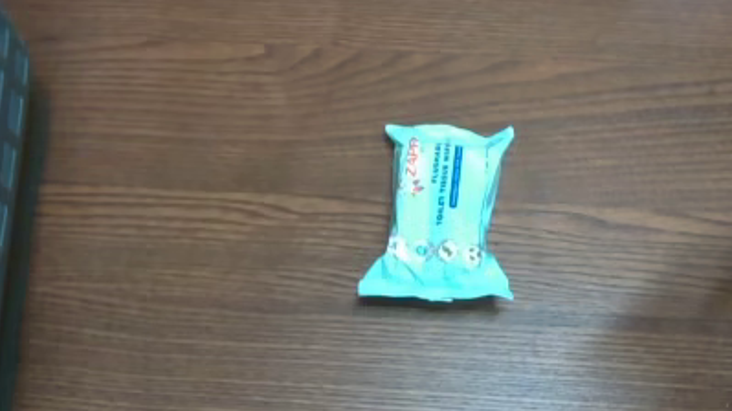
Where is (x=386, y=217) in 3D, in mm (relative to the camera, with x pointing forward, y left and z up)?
(383, -14, -8)

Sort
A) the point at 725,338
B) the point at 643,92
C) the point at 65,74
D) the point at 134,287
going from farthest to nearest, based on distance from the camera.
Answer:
the point at 65,74
the point at 643,92
the point at 134,287
the point at 725,338

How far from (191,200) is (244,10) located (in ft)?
0.537

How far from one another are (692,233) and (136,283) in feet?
1.141

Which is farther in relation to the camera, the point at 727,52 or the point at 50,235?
the point at 727,52

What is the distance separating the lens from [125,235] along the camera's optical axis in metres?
0.392

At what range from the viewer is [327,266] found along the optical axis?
14.57 inches

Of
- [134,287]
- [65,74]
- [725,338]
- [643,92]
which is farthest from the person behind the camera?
[65,74]

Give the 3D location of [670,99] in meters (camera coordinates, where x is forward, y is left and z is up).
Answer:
(0.409, -0.218, 0.076)

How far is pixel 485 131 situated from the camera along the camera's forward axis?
408mm

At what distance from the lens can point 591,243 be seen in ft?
1.188

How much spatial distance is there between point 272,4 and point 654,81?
11.43 inches

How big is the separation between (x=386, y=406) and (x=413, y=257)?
8.5cm

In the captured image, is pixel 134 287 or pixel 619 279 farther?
pixel 134 287

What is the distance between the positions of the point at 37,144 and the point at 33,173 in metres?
0.023

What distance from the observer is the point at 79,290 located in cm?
37.7

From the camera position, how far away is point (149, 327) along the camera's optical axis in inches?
14.24

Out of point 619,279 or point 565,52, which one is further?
point 565,52

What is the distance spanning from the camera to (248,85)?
441 mm

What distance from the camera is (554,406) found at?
31.7 centimetres

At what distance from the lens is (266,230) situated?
0.386 m

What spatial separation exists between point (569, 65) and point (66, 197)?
0.354 m

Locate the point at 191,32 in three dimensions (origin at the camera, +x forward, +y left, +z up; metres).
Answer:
(0.469, 0.125, 0.126)
